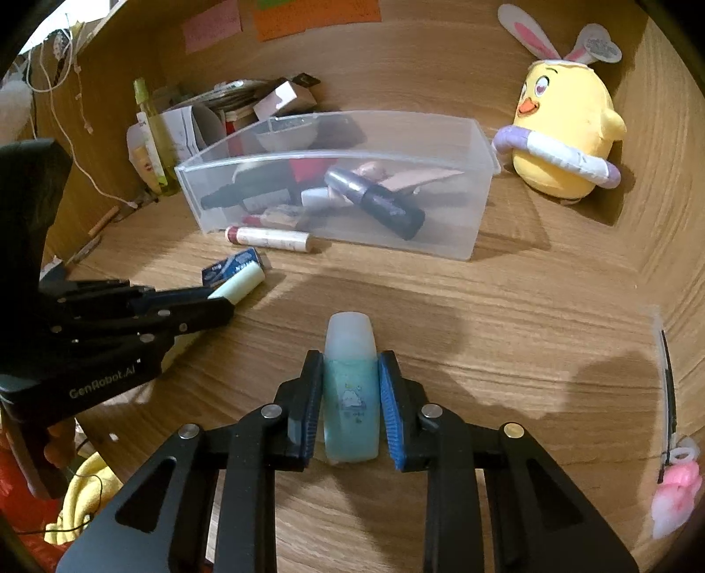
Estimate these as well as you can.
Input: Compare the depth of the teal bottle @ 351,396 and the bin @ 441,247. Which is farther?
Output: bin
Input: distance from camera to the table @ 529,330? Use centimeters. Number only.
Output: 13.7
Input: i need the depth for pixel 141,278
Use centimeters. Number only.
Output: 21.6
